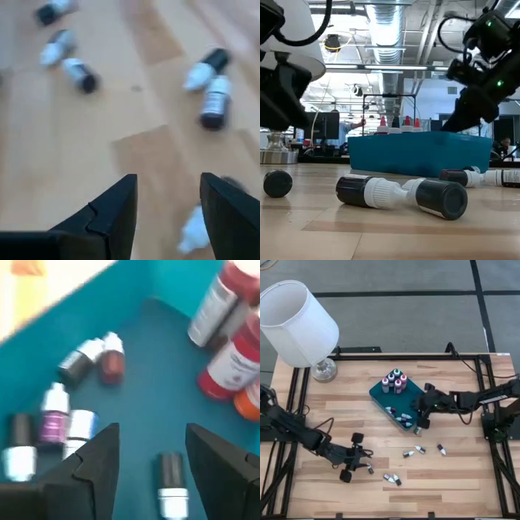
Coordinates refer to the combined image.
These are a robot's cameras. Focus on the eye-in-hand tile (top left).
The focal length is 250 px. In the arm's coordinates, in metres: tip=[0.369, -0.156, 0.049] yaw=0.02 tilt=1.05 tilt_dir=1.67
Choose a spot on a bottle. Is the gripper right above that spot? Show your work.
Bottle: at (196, 230)
Where the gripper would land: (177, 229)
Offset right in the picture: about 0.011 m
Offset up in the picture: about -0.006 m
Picture right, in the arm's axes = (cos(yaw), sin(yaw)) = (cos(0.02), sin(0.02)) = (1.000, 0.020)
Picture up, in the arm's axes = (-sin(yaw), cos(yaw)) = (-0.020, 1.000)
Move = offset right * picture right + offset up * picture up = 0.011 * (1.000, 0.020) + (-0.006) * (-0.020, 1.000) = (0.011, -0.006) m
Target = tip + move = (0.369, -0.156) + (0.011, -0.006) = (0.380, -0.162) m
Distance to move = sqrt(0.011^2 + (-0.006)^2) = 0.013 m
Lined up (within 0.02 m)? 0.013 < 0.02, so yes
